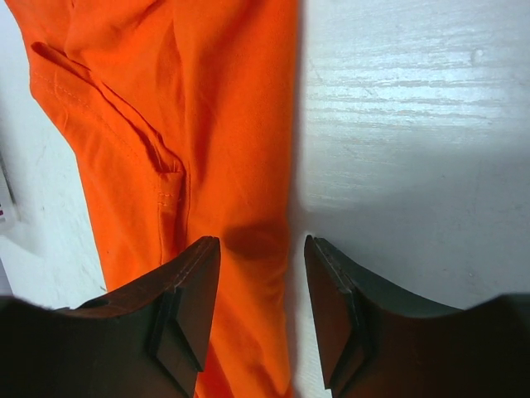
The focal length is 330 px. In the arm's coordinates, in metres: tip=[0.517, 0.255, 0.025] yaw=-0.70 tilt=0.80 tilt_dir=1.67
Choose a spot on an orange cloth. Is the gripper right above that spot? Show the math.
Orange cloth: at (166, 94)
Where the gripper would land: (262, 235)
Offset right in the image ~ -0.057 m
Offset up in the image ~ 0.061 m
Image right, in the arm's axes = (cos(yaw), sin(yaw)) = (cos(-0.70), sin(-0.70)) = (0.765, -0.644)
Image up, in the arm's axes = (-sin(yaw), cos(yaw)) = (0.644, 0.765)
Move = offset right * image right + offset up * image up = -0.057 * (0.765, -0.644) + 0.061 * (0.644, 0.765) = (-0.004, 0.083) m
Target = tip + move = (0.517, 0.255) + (-0.004, 0.083) = (0.513, 0.338) m
Distance to move = sqrt((-0.004)**2 + 0.083**2) = 0.083 m
Lined up (within 0.02 m)? 0.083 >= 0.02, so no
